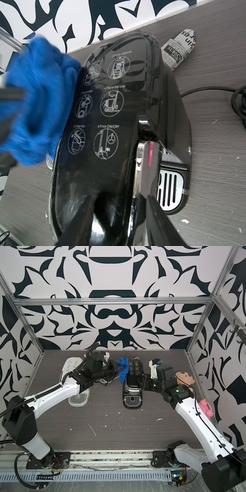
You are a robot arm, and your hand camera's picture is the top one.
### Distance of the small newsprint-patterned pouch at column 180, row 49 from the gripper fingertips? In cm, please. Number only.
32.5

